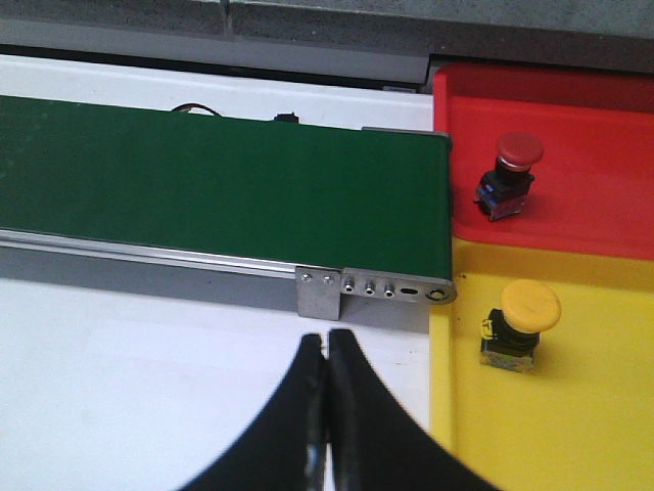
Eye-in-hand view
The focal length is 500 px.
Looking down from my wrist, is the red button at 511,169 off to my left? No.
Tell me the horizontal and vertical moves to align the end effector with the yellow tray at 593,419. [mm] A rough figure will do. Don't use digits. Right by one hundred eighty-three millimetres; down by one hundred seventy-four millimetres.
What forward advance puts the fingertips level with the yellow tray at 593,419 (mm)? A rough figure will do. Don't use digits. One hundred eighty-nine millimetres.
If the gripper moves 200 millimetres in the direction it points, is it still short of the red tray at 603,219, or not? Yes.
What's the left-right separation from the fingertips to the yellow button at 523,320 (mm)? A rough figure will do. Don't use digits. Right by one hundred twenty-three millimetres.
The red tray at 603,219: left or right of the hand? Right.
